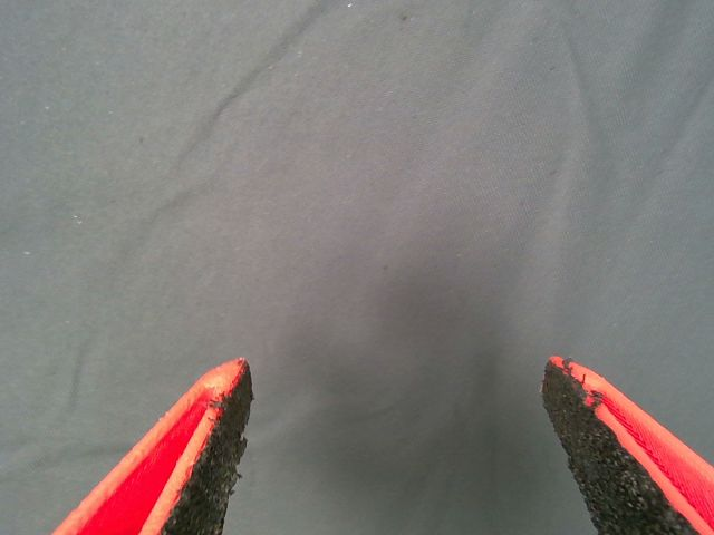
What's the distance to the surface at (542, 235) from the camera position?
0.161 metres
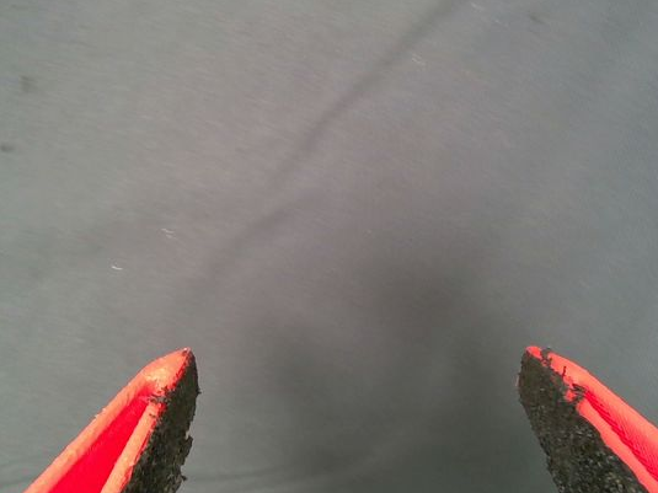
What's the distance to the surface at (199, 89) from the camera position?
0.154 metres
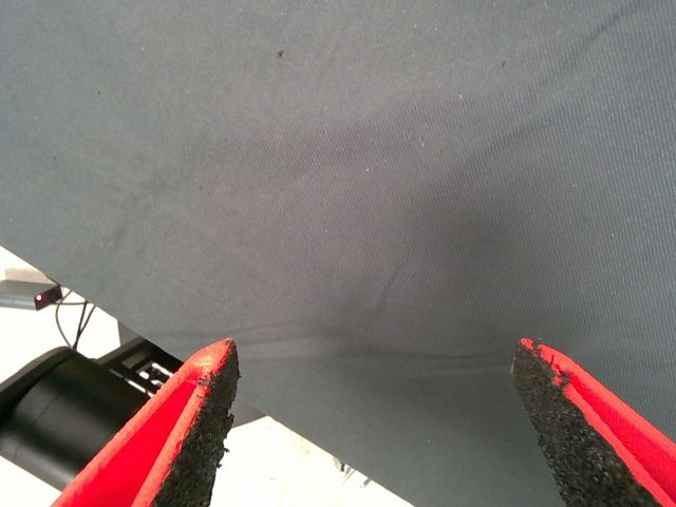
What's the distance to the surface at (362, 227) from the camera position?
0.166 metres
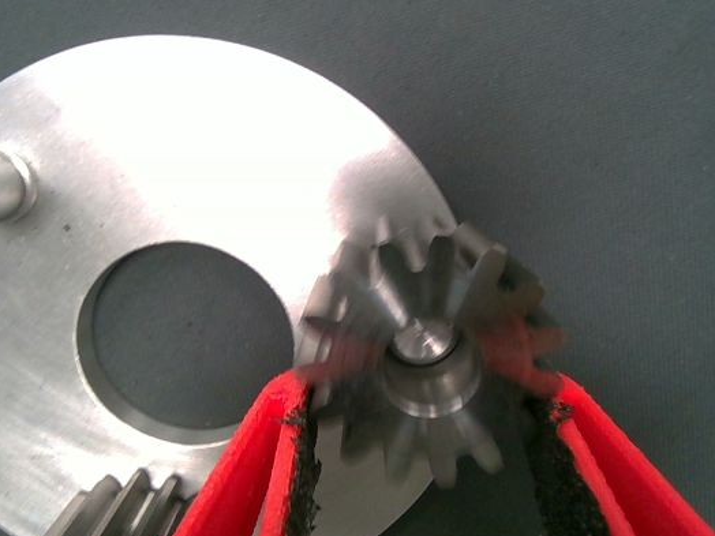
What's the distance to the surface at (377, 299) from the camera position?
0.079 metres
